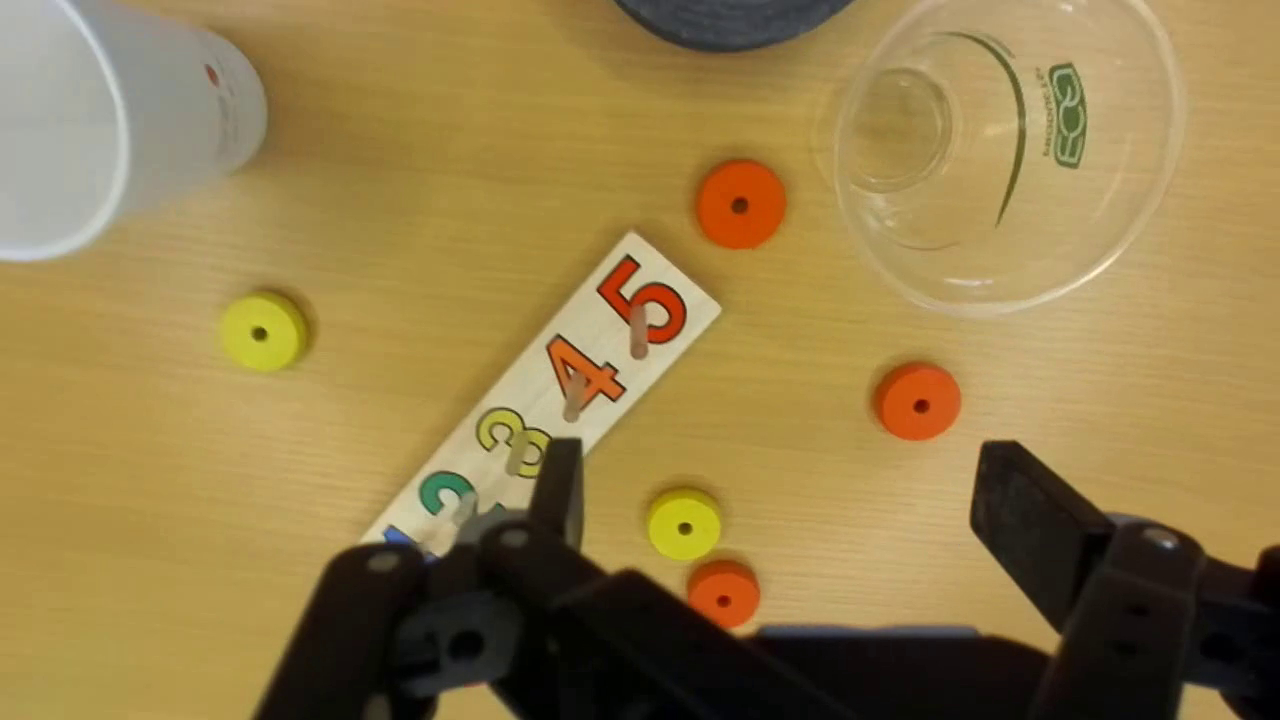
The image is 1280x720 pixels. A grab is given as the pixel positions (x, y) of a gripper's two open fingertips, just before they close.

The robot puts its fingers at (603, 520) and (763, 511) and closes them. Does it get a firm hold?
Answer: Yes

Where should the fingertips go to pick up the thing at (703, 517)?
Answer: [[627, 522], [739, 517]]

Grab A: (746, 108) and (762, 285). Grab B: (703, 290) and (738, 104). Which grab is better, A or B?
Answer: A

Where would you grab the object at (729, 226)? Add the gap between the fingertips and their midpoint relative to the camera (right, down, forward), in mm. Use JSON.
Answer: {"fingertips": [[698, 256], [780, 148]], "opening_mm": 56, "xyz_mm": [41, -69, 314]}

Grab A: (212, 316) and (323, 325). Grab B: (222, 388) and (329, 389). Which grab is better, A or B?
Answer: A

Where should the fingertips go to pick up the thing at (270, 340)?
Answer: [[199, 320], [336, 324]]

